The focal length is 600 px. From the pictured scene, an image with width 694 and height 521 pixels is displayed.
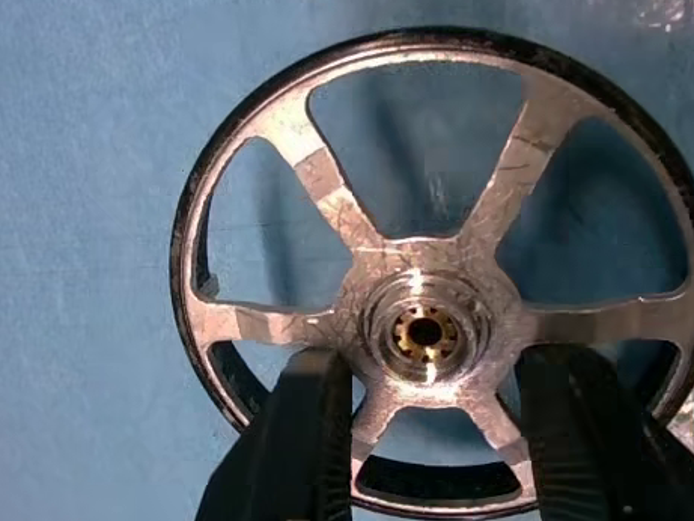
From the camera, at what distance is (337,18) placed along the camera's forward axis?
11.1 centimetres

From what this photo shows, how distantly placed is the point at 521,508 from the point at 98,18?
133 mm

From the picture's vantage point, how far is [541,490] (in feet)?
0.270

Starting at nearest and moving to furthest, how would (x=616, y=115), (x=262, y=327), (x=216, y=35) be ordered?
(x=616, y=115)
(x=262, y=327)
(x=216, y=35)

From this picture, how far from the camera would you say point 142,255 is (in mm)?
149

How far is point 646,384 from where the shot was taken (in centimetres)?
9.4

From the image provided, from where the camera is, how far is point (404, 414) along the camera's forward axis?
11.9 cm

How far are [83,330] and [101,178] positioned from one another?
4.6 cm

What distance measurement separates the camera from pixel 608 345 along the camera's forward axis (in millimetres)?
95

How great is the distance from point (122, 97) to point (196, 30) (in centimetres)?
2.6

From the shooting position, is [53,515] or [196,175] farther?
[53,515]

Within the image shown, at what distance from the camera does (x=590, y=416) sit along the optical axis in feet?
0.227

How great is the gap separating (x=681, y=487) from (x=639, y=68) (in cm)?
6.5

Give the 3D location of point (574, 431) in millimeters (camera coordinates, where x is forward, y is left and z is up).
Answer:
(69, -27, -21)

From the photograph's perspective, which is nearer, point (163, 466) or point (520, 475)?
point (520, 475)

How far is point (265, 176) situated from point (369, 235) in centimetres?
4.8

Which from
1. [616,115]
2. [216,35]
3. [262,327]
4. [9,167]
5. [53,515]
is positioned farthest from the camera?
[53,515]

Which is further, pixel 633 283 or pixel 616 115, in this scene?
pixel 633 283

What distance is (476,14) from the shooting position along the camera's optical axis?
0.101 meters

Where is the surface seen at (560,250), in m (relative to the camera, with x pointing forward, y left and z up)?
(0.106, -0.039, 0.002)

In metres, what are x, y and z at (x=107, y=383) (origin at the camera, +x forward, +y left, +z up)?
(0.170, 0.067, -0.035)

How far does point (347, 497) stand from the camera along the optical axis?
79mm

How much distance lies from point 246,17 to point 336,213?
0.056m
